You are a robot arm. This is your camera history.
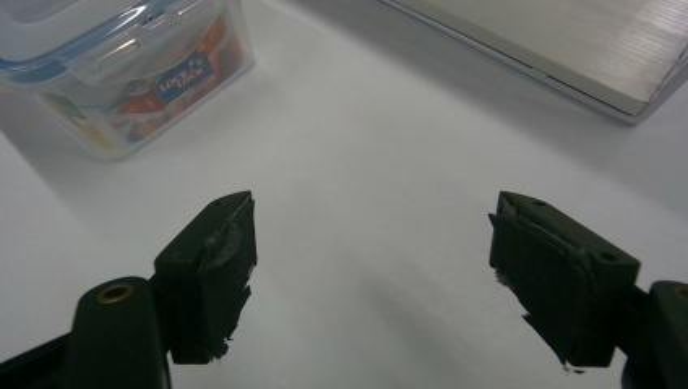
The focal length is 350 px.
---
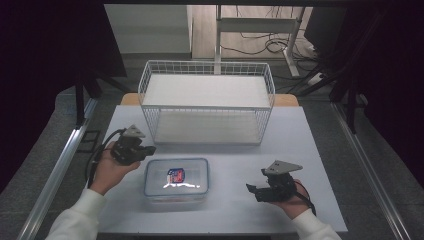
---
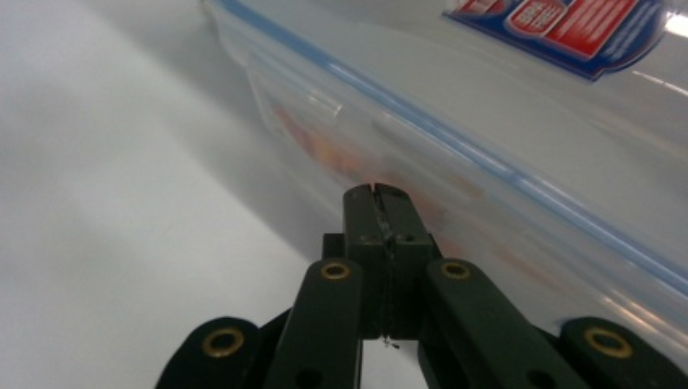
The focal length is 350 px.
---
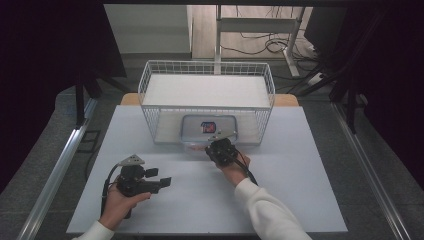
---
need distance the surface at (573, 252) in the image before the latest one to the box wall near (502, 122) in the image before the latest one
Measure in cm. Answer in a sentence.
distance from the surface at (573, 252) in the image before the latest one to the box wall near (502, 122) in the image before the latest one is roughly 8.0 cm
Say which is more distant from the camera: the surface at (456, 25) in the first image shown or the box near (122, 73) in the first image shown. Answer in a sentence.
Of the surface at (456, 25) in the first image shown and the box near (122, 73) in the first image shown, the camera is farther from the surface at (456, 25) in the first image shown.
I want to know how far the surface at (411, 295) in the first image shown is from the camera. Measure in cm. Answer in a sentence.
The surface at (411, 295) in the first image shown is at a depth of 15.6 cm.
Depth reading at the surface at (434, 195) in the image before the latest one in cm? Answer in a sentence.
The camera depth at the surface at (434, 195) in the image before the latest one is 15.9 cm.
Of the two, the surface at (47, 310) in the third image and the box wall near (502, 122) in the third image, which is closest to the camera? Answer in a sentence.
Of the surface at (47, 310) in the third image and the box wall near (502, 122) in the third image, the shallower in depth is the surface at (47, 310) in the third image.
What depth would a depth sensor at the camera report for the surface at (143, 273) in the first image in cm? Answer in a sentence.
The surface at (143, 273) in the first image lies at roughly 16.4 cm from the camera.
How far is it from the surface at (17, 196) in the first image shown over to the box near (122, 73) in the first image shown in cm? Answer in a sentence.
From the surface at (17, 196) in the first image shown to the box near (122, 73) in the first image shown it is 9.0 cm.
